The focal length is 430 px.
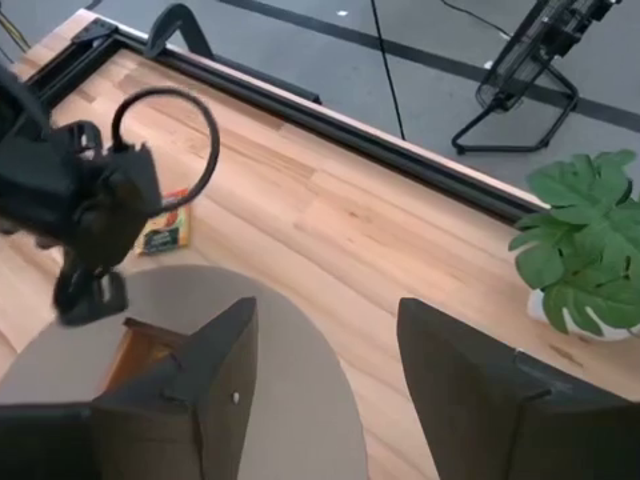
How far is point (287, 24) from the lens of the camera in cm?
201.1

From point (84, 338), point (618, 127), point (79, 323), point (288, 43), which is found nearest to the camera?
point (79, 323)

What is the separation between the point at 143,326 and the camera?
0.350 m

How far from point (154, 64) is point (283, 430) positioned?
1.784 ft

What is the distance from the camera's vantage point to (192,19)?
2.099 ft

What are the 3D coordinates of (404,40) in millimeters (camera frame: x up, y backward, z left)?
(820, -1802, -345)

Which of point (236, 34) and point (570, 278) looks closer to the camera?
point (570, 278)

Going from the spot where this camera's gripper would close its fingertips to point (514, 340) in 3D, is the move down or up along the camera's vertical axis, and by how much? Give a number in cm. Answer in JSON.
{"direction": "down", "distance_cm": 6.1}

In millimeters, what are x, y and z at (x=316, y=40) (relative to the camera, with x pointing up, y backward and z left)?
(882, -1915, 17)

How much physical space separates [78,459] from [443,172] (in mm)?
428

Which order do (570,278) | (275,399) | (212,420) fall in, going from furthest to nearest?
(275,399), (570,278), (212,420)

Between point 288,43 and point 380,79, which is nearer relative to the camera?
point 380,79

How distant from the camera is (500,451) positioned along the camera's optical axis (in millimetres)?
67

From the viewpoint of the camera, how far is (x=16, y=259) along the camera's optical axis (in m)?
0.492

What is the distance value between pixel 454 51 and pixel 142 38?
4.612ft

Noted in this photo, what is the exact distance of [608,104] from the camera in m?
1.476

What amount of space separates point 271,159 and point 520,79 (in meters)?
0.981

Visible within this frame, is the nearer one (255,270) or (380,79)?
(255,270)

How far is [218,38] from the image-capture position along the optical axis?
2.067 metres

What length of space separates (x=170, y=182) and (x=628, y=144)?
4.761 feet

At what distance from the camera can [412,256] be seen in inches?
15.97

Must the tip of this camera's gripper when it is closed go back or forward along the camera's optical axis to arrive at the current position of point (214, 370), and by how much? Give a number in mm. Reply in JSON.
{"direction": "back", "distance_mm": 44}

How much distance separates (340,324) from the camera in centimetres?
38.6

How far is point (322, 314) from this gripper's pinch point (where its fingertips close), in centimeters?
28.8

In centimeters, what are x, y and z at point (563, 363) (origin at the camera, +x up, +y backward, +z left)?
(-9.5, -34.1, -18.6)

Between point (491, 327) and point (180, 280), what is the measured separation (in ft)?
0.967

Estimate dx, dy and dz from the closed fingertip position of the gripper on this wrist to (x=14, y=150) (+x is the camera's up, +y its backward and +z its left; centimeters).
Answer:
(6.9, -11.7, 17.2)
